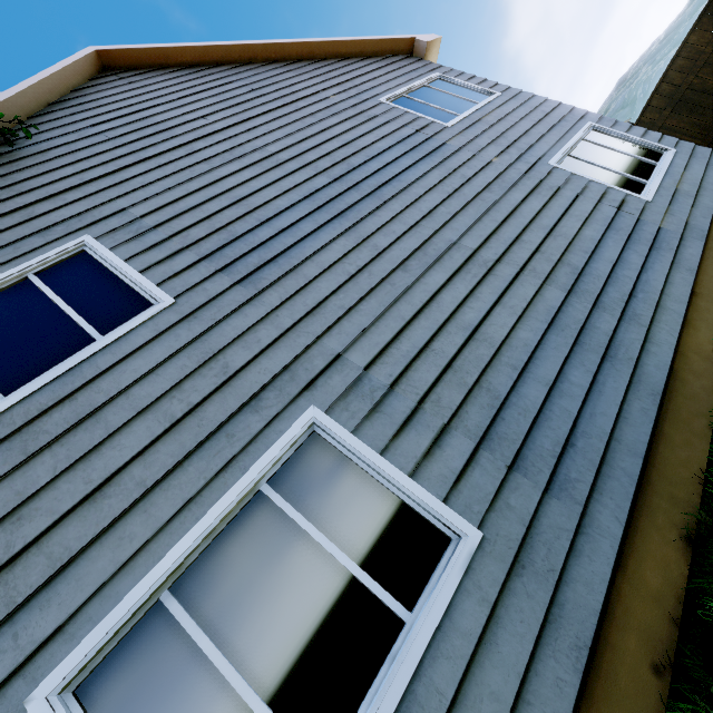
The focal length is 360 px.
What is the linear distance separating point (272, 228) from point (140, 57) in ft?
16.9

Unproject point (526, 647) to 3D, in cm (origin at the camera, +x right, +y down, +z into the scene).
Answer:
(90, 154, 189)

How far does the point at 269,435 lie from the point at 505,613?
1.76 meters

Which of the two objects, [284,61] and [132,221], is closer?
[132,221]

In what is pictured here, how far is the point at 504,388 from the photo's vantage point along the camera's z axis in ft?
9.27

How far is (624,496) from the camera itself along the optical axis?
94.0 inches

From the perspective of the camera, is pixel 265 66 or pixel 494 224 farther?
pixel 265 66

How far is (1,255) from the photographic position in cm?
333

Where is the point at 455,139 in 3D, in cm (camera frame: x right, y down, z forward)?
(148, -326, 536)

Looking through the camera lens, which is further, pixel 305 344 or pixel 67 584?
pixel 305 344

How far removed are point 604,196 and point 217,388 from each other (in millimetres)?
5280

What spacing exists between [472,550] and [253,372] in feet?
6.34

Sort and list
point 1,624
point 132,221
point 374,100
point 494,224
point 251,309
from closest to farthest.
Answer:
point 1,624, point 251,309, point 132,221, point 494,224, point 374,100

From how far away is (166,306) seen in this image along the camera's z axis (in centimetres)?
309

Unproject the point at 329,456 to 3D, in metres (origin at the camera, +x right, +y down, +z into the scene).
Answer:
(-0.19, 0.69, 2.48)

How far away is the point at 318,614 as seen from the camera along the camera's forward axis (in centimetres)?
196

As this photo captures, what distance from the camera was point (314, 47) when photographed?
22.5 ft

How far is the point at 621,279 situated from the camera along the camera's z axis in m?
3.71

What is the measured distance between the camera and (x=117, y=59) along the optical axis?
236 inches

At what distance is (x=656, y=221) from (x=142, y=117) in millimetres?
7010

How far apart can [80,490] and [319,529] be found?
4.88 ft

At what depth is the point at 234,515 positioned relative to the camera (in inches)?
86.6

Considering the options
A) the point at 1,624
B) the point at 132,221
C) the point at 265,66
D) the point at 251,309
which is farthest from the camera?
the point at 265,66
